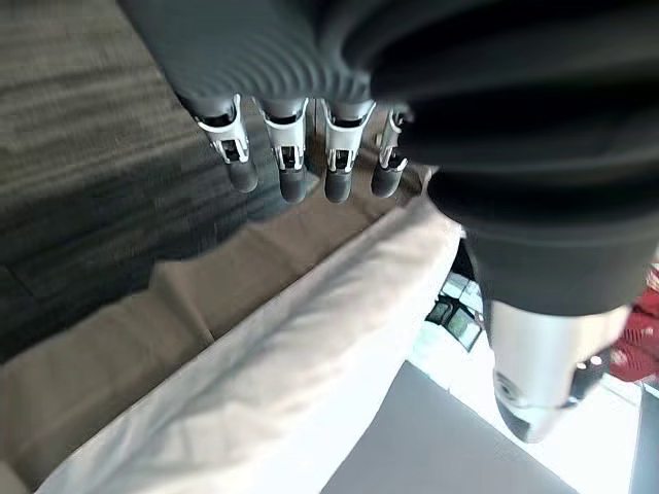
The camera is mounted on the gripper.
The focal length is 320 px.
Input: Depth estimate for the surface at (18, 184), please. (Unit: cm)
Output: 54.0 cm.
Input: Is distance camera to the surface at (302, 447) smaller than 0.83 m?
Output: Yes.
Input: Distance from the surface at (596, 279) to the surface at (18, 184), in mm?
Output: 771 mm.
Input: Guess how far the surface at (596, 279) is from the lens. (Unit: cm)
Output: 7.2 cm.
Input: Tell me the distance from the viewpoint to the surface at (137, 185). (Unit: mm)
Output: 699 mm.
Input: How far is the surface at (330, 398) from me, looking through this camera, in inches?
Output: 19.2 in.
